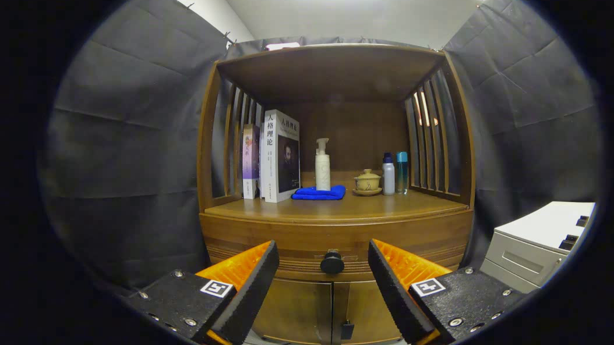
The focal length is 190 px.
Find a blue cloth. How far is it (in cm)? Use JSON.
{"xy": [307, 193], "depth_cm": 50.8}
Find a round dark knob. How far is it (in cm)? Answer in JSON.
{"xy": [331, 266], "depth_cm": 25.4}
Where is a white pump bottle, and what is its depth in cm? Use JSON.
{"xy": [320, 158], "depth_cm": 56.0}
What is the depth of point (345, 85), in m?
0.53
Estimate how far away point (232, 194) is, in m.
0.46
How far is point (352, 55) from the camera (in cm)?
36.4
